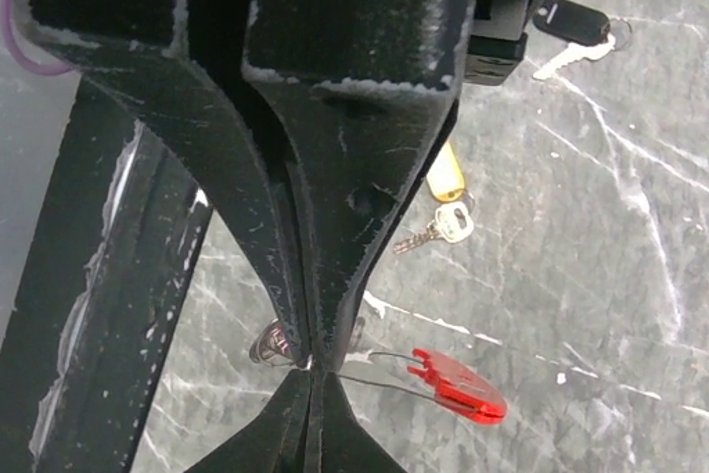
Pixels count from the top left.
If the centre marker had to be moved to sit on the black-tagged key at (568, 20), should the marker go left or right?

Right

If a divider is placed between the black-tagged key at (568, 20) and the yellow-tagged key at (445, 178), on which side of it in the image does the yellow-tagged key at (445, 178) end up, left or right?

Left

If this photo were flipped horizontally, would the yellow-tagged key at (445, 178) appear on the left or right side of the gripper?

Left

